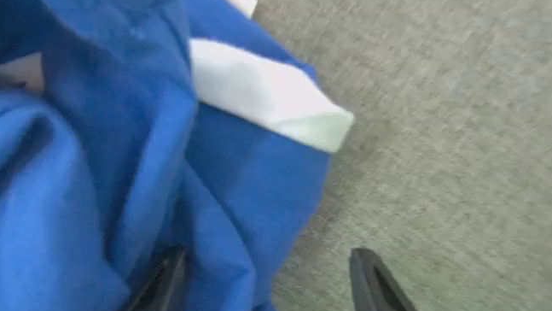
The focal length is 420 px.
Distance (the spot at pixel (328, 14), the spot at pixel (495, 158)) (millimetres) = 65
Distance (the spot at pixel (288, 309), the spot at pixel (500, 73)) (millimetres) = 95
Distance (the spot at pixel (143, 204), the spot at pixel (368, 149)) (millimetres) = 69
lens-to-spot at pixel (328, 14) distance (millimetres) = 133
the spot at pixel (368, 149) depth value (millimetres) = 128
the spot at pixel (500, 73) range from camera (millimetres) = 129
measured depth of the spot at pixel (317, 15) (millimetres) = 133
